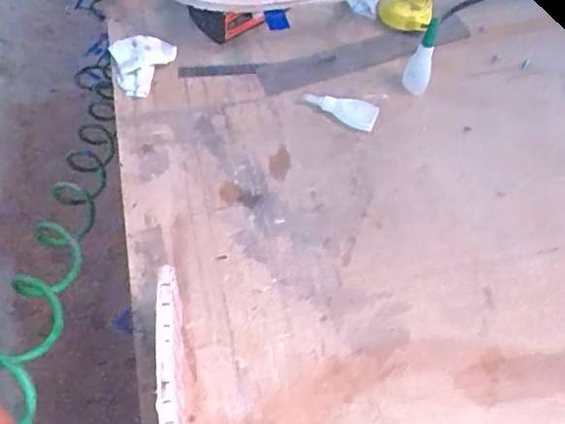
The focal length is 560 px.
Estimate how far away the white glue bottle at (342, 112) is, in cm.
63.1
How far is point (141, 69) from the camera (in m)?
0.643
